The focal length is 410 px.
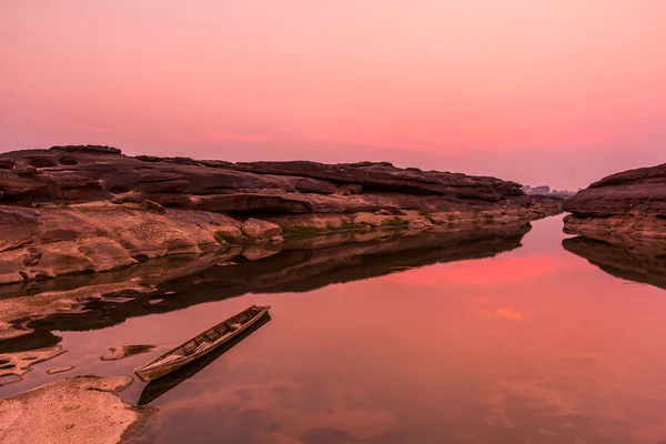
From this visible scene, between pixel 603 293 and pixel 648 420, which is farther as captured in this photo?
pixel 603 293

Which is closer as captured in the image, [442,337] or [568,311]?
[442,337]

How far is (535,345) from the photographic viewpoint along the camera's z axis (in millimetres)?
18203

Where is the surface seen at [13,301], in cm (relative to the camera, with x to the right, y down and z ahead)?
(-1807, 449, 2309)

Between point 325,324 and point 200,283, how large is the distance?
41.6 feet

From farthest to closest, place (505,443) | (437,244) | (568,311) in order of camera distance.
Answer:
(437,244) → (568,311) → (505,443)

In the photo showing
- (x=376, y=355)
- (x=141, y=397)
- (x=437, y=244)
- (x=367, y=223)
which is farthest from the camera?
(x=367, y=223)

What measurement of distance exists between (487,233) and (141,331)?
6287 cm

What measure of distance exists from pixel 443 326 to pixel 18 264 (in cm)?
2844

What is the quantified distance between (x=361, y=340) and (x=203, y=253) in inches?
1086

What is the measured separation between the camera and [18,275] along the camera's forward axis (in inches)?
1088

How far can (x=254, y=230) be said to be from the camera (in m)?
53.4

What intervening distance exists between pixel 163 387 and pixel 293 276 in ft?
67.7

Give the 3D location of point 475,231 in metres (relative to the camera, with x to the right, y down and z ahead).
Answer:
(25.86, 1.71, 73.94)

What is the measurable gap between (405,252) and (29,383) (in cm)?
3919

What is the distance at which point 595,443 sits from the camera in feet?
36.4

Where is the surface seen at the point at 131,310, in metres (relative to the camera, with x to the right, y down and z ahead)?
(-11.38, 4.98, 23.03)

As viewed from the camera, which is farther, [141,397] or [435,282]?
[435,282]

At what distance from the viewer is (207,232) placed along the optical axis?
4647 centimetres

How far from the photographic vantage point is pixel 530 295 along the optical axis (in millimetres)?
27672

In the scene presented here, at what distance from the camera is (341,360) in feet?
54.3

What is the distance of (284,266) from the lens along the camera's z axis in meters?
38.2

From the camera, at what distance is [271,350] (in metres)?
17.6
